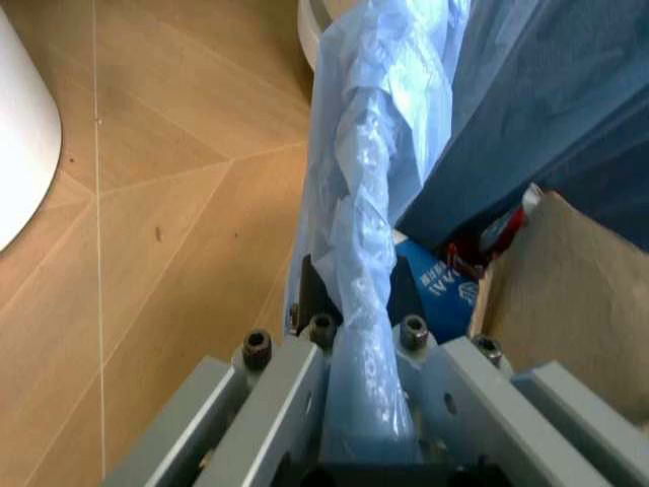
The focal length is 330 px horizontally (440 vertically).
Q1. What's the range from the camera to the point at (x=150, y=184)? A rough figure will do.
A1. 0.50 m

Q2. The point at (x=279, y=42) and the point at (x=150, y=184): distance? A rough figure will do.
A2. 0.33 m

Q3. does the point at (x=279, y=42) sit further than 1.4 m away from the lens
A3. no

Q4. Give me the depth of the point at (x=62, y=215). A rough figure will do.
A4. 0.47 m

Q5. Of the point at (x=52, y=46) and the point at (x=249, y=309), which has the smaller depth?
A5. the point at (x=249, y=309)

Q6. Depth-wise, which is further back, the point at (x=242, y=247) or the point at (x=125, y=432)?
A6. the point at (x=242, y=247)

